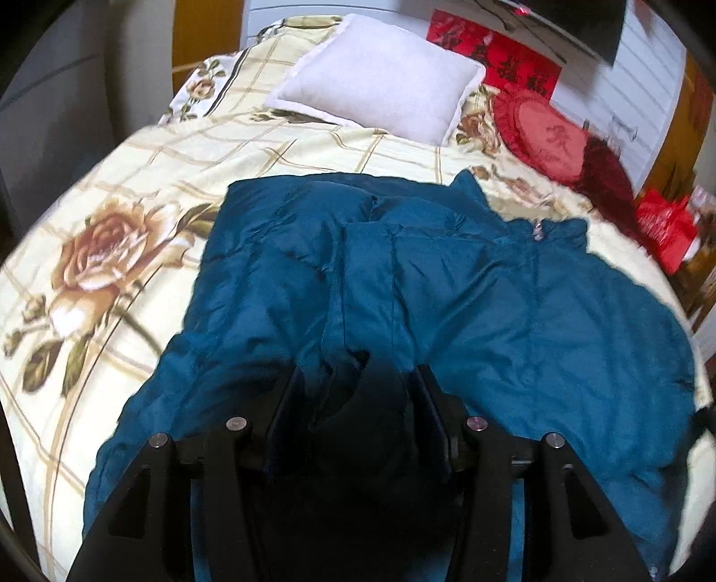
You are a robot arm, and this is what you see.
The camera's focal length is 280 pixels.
Q1. Any idea how far point column 167, row 374 is from point column 333, row 350? (in centimetres) A rough figure will do.
A1. 8

Q2. What is the Euclidean distance between point column 378, row 243 and point column 387, row 302? (in centimetres) A rough figure will do.
A2. 4

Q3. Camera-to-point column 320, row 246 range? (in centimetres) A rough figure will do.
A3. 16

Q4. Report the depth value at point column 537, row 121. (in centimetres) A rough figure will do.
A4. 62

